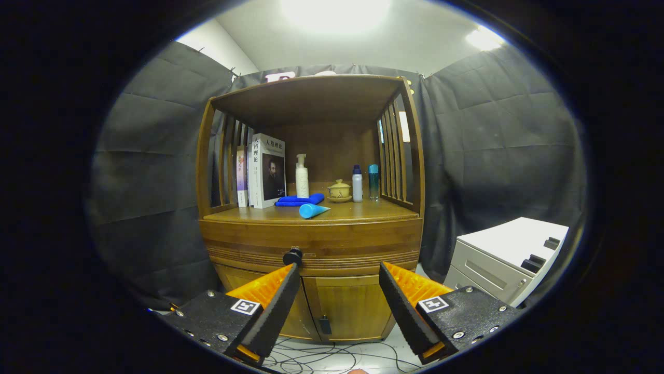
Operator: Which sits in front relative to the camera, point (279, 115) or the wooden cabinet at (311, 291)?
Robot: Between point (279, 115) and the wooden cabinet at (311, 291), the one more in the foreground is the wooden cabinet at (311, 291).
Operator: If you stretched a string from point (467, 179) straight to the wooden cabinet at (311, 291), how long would it be?
Robot: Going straight from point (467, 179) to the wooden cabinet at (311, 291) covers 112.3cm.
Operator: Between point (313, 235) and point (467, 179), how much farther out is the latter?
Robot: Depth-wise, point (467, 179) exceeds point (313, 235) by 53.6cm.
Operator: Point (311, 231) further away than point (266, 157)? Return a boolean.
Robot: False
Operator: Need depth of point (330, 230) from the camera.
Robot: Point (330, 230) lies at roughly 33.0cm from the camera.
Operator: does point (448, 102) exceed 200cm in distance from the camera
Return a boolean.
Robot: False
